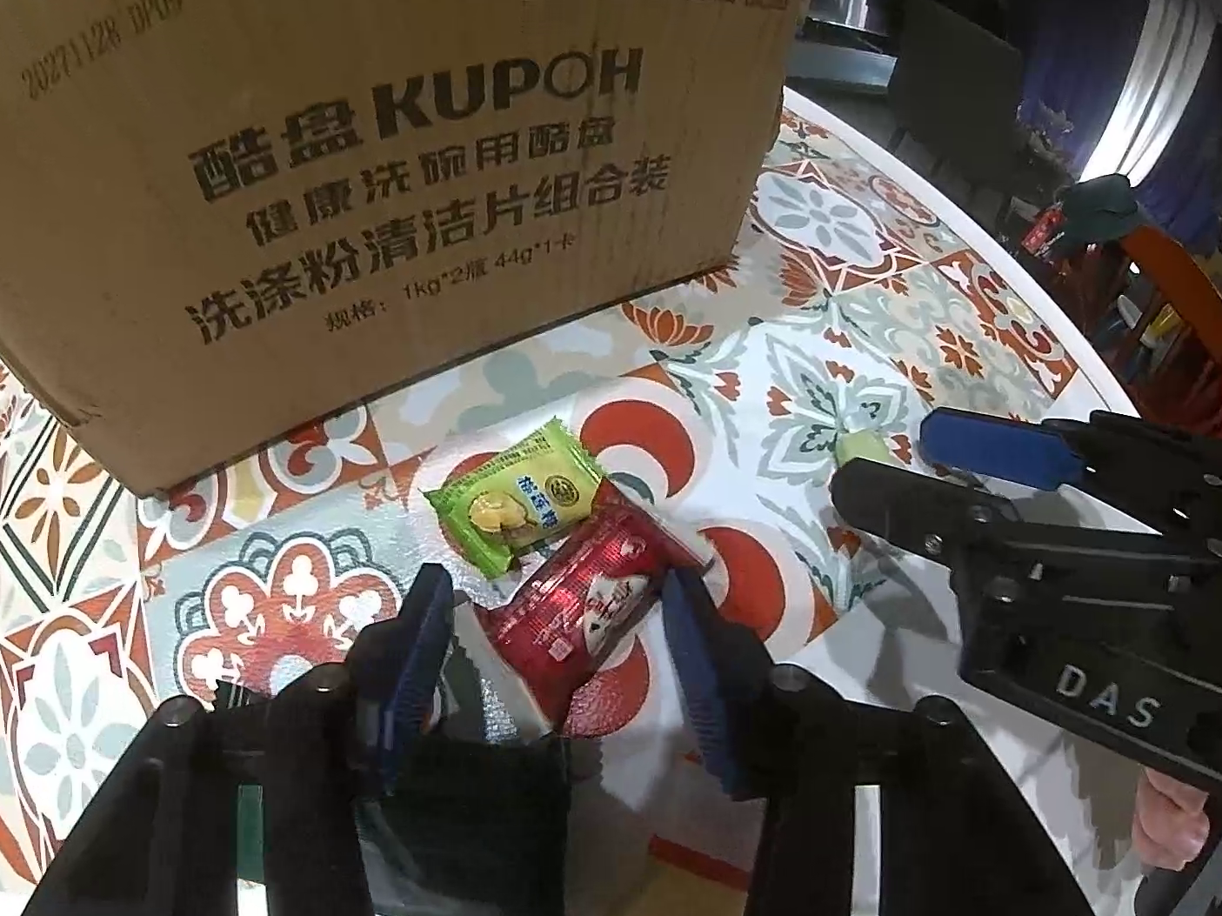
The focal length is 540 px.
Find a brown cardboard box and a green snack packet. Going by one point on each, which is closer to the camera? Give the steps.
Brown cardboard box: pixel (304, 130), depth ≈ 8.3 cm
Green snack packet: pixel (537, 488), depth ≈ 13.5 cm
Comparison: 8.3 < 13.5
Closer: brown cardboard box
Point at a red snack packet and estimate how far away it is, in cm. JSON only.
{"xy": [570, 610], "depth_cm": 11.1}
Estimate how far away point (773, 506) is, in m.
0.147
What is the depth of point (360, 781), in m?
0.065
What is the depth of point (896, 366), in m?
0.180
